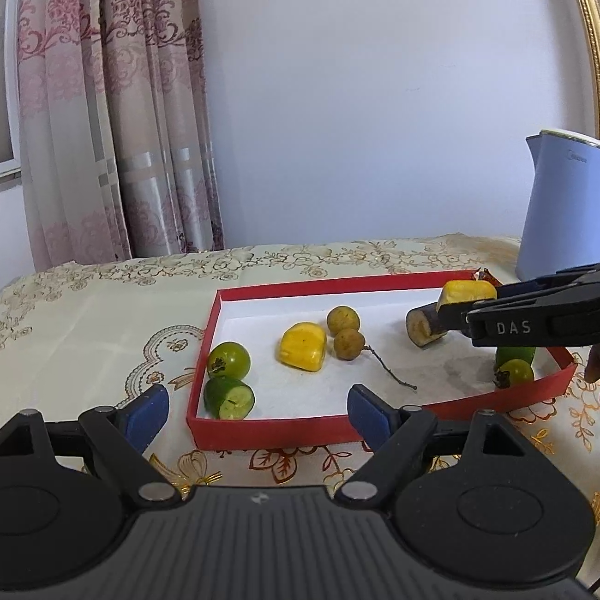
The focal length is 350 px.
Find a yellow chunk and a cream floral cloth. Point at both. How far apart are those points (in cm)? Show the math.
Yellow chunk: pixel (303, 342), depth ≈ 28.6 cm
Cream floral cloth: pixel (73, 338), depth ≈ 36.9 cm
Gap across the image ≈ 25.9 cm
Depth gap = 36.9 − 28.6 = 8.3 cm
Total distance = √(gap across the image² + depth gap²) = √(25.9² + 8.3²) = 27.2 cm
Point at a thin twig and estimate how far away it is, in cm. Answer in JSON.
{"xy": [370, 349], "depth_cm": 28.5}
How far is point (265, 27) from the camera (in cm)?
89.0
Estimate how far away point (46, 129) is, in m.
0.612
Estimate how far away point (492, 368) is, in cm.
25.7
